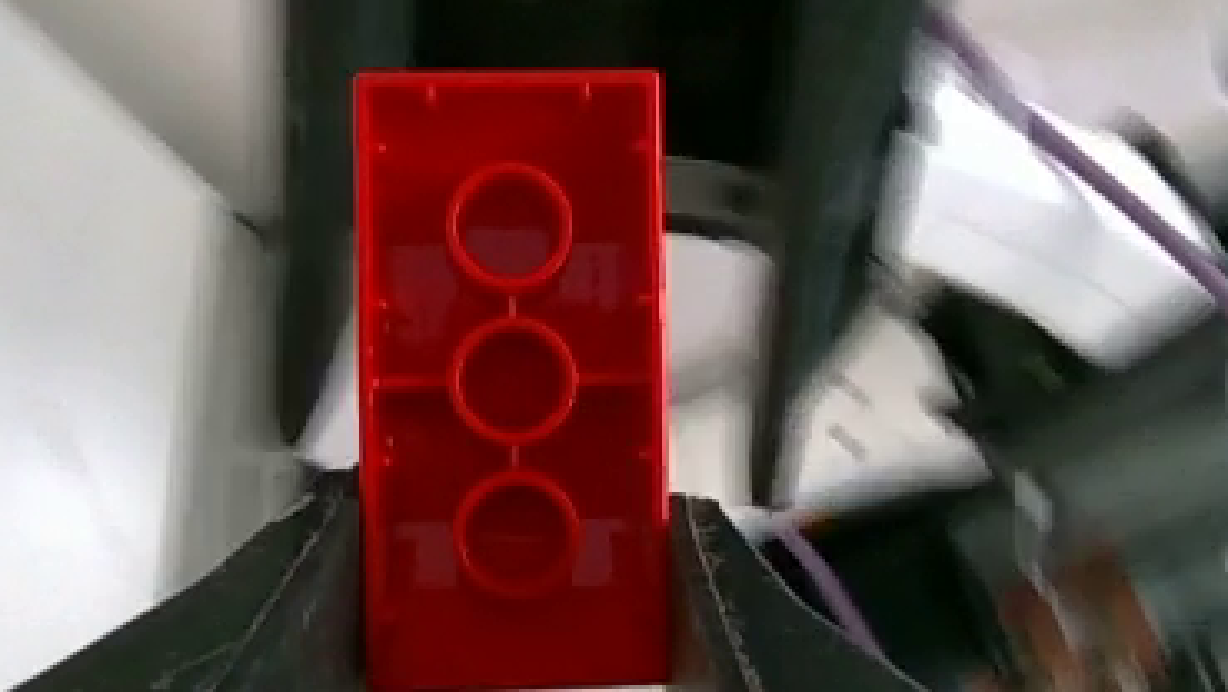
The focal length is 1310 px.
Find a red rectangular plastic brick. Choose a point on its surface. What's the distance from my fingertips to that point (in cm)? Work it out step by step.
Where the fingertips would meet: pixel (519, 517), depth ≈ 14.9 cm
Red rectangular plastic brick: pixel (510, 184), depth ≈ 13.4 cm
Ahead = object depth - fingertip depth = 13.4 - 14.9 = -1.5 cm
Right of the fingertips ≈ 0.0 cm
Down from the fingertips ≈ -3.6 cm
Total distance = sqrt(ahead^2 + right^2 + down^2) = sqrt((-1.5)^2 + 0.0^2 + (-3.6)^2) = 3.9 cm
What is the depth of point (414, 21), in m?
0.20
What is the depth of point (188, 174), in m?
0.75
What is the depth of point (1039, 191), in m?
0.39
